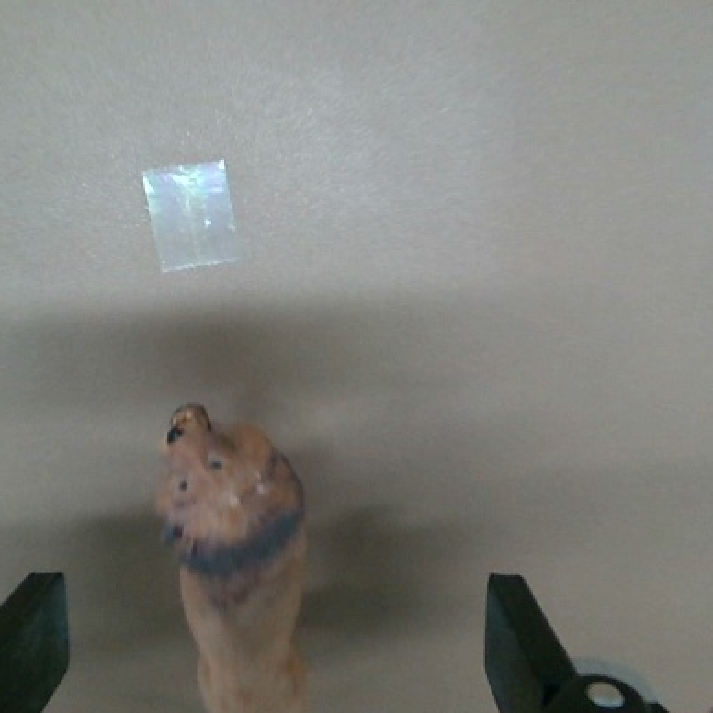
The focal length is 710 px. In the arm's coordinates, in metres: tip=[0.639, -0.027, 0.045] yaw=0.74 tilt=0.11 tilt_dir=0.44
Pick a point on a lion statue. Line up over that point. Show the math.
Lion statue: pixel (237, 581)
Spot straight below the gripper: (278, 591)
Offset right in the picture ≈ -0.008 m
Offset up in the picture ≈ 0.007 m
Picture right, in the arm's axes = (cos(yaw), sin(yaw)) = (cos(0.74), sin(0.74)) = (0.738, 0.674)
Picture up, in the arm's axes = (-sin(yaw), cos(yaw)) = (-0.674, 0.738)
Move = offset right × picture right + offset up × picture up = -0.008 × (0.738, 0.674) + 0.007 × (-0.674, 0.738) = (-0.011, 0.000) m
Target = tip + move = (0.639, -0.027) + (-0.011, 0.000) = (0.628, -0.027) m
Length of the move = √((-0.011)² + 0.000²) = 0.011 m
Lined up already (within 0.02 m)? 0.011 < 0.02, so yes
